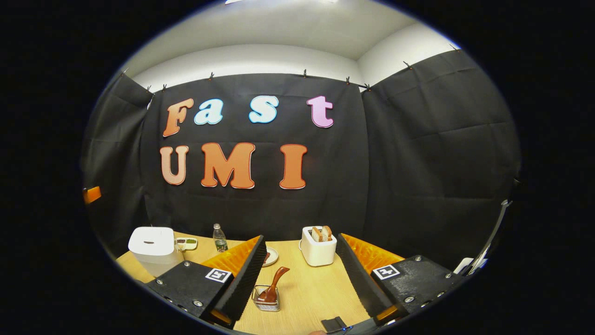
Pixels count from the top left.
Estimate depth: the surface at (x=315, y=228). Answer in inches. Leave out the unit. -> 24
Quick one: the surface at (x=244, y=148) nearer the lens than the surface at (x=345, y=249)? -> no
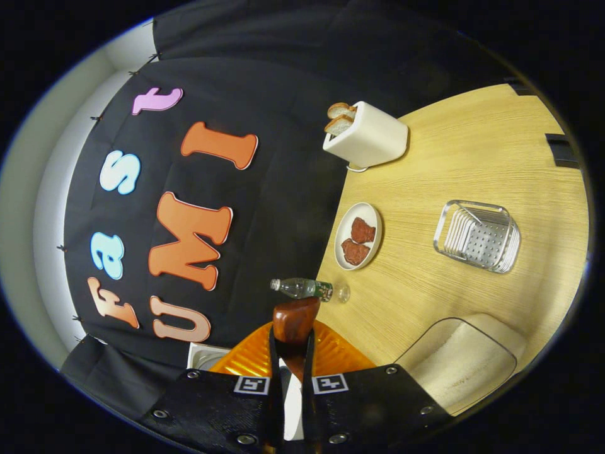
Estimate depth: the surface at (x=312, y=330). Answer in inches. Leave out the unit. -> 4
Quick one: the surface at (x=150, y=156) nearer the lens than the surface at (x=312, y=377)? -> no
